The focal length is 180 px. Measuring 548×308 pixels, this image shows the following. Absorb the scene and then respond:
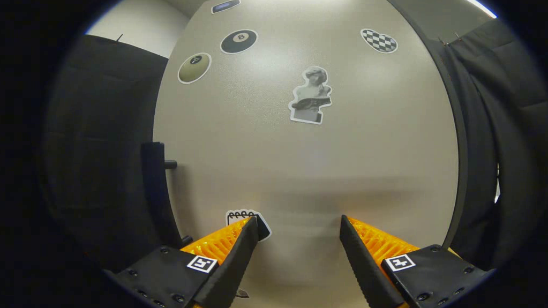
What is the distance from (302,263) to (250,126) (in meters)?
0.16

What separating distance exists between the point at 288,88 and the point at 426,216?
0.733 ft

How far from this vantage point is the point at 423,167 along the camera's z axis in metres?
0.13

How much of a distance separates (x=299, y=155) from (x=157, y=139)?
0.17 metres

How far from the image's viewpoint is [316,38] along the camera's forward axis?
0.15 m

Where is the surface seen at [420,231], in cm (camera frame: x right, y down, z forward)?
(16.4, 10.7, 12.3)

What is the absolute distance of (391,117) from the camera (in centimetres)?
13.6

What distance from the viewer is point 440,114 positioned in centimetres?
12.5

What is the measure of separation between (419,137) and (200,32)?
1.069 ft

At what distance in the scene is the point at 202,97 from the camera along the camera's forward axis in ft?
0.54

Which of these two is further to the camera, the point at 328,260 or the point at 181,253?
the point at 328,260

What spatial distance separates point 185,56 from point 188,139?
5.25 inches

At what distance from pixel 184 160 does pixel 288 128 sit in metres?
0.11

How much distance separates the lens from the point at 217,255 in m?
0.08

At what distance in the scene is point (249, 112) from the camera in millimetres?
155

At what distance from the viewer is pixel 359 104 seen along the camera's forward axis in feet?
0.46

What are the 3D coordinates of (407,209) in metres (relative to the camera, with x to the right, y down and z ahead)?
(0.136, 0.069, 0.129)

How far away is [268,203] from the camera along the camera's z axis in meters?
0.15

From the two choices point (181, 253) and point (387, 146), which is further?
point (387, 146)

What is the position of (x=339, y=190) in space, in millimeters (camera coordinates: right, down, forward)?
(57, 38, 140)
